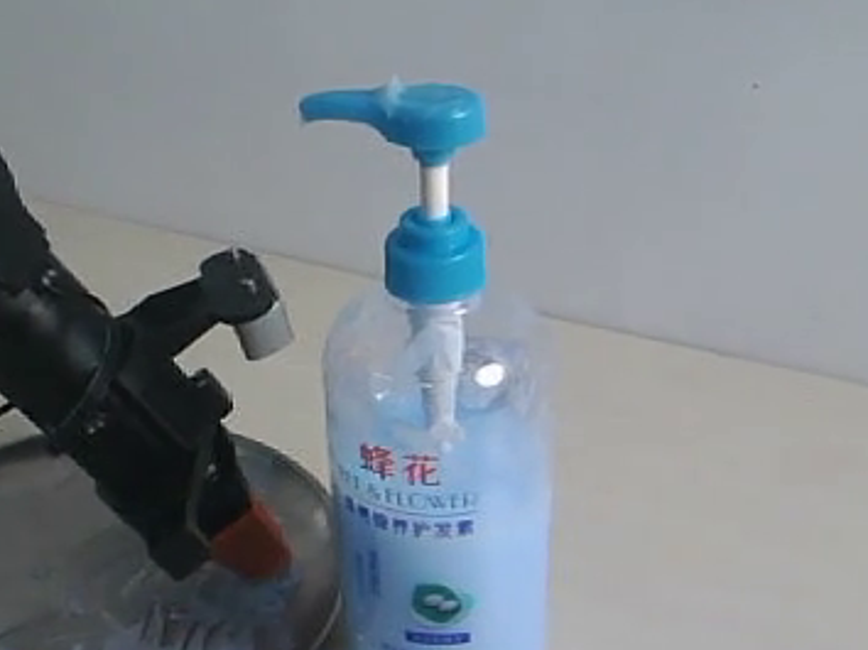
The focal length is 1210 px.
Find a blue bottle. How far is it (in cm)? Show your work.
Location: (440, 364)
Edges: (326, 412), (549, 394)
Size in the image = sqrt((549 - 326)**2 + (412 - 394)**2) = 224 px
Actual size ~ 8.3 cm
Distance = focal length * actual size / size in the image = 1210 * 8.3 / 224 = 44.8 cm
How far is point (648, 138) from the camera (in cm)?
68.7
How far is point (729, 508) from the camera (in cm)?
62.3
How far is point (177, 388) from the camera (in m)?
0.49
